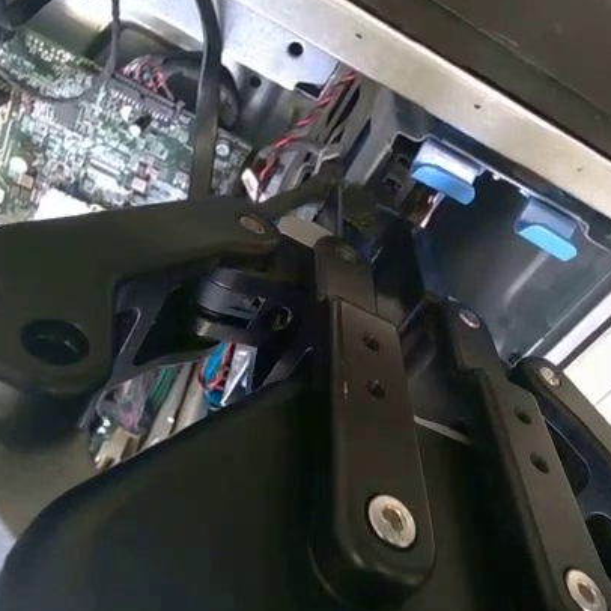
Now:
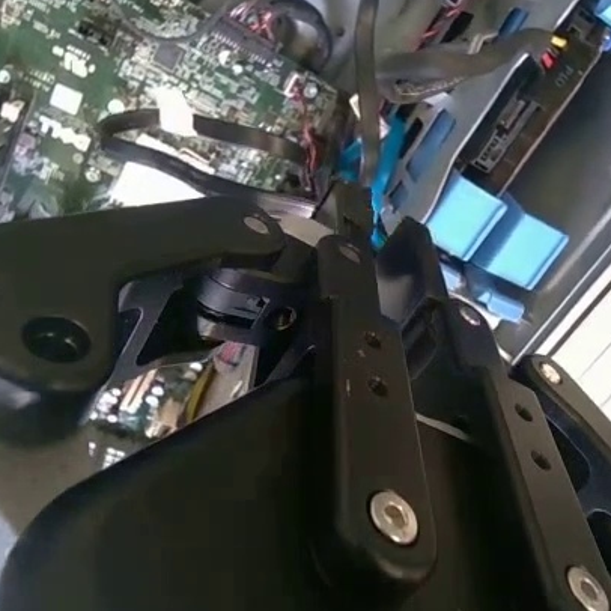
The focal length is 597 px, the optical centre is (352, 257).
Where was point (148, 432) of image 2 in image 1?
[98, 456]
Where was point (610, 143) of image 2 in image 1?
[509, 264]
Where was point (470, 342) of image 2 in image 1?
on the gripper
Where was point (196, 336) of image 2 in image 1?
on the gripper
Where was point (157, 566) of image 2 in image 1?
on the gripper
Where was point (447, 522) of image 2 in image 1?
on the gripper
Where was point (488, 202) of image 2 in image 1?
hidden
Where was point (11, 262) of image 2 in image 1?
on the gripper
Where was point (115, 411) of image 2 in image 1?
hidden
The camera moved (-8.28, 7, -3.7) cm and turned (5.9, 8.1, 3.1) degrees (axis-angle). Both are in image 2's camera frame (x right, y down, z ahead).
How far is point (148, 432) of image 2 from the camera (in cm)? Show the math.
In image 1: (98, 456)
Lens distortion: small
Corrected for the turn = (98, 456) rotated by (-5.9, -8.1, -3.1) degrees = (-9, 563)
Parallax in x = -9 - 148 = -157 px
Pixels from centre = -9 - 352 = -361 px
Depth = (focal length * move right - pixels from centre * move ahead) / parallax = (597 * (-8.28) - (-361) * (-3.7)) / (-157) = (-4943.16 - 1335.7) / (-157) = -6278.86 / (-157) = 40.0 cm
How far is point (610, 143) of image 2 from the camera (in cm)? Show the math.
In image 1: (509, 264)
Lens distortion: small
Corrected for the turn = (509, 264) rotated by (-5.9, -8.1, -3.1) degrees = (424, 319)
Parallax in x = 424 - 610 = -186 px
Pixels from centre = 424 - 352 = 72 px
Depth = (focal length * move right - pixels from centre * move ahead) / parallax = (597 * (-8.28) - 72 * (-3.7)) / (-186) = (-4943.16 - (-266.4)) / (-186) = -4676.76 / (-186) = 25.1 cm
